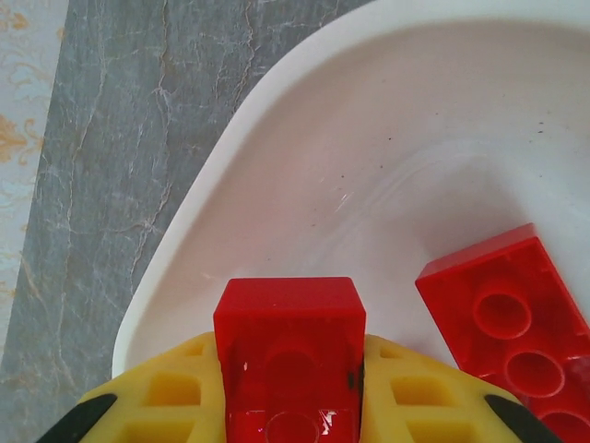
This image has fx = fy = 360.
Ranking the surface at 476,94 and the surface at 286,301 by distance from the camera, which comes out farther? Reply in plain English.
The surface at 476,94, I'd say.
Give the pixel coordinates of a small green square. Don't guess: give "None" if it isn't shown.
None
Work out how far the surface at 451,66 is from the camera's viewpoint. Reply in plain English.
That's 0.106 m.
